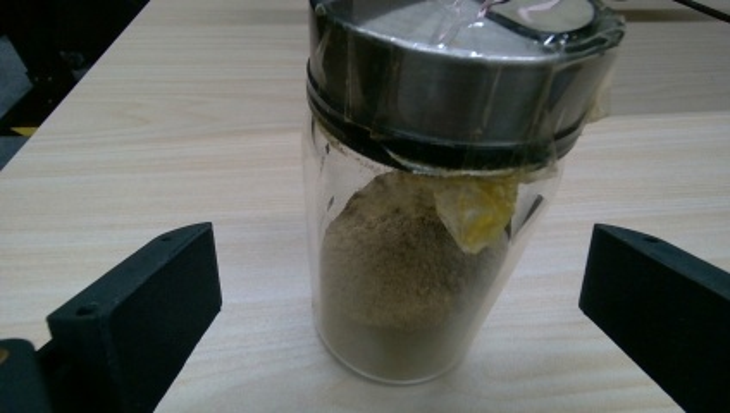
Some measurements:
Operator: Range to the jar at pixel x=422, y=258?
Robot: 8.0 centimeters
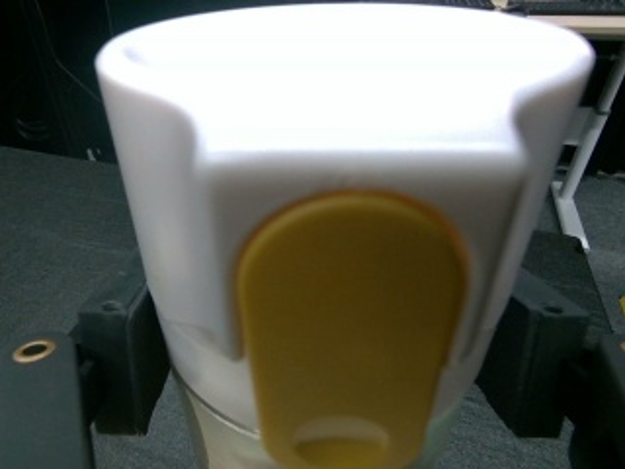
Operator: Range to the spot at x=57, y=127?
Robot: 145.3 centimeters
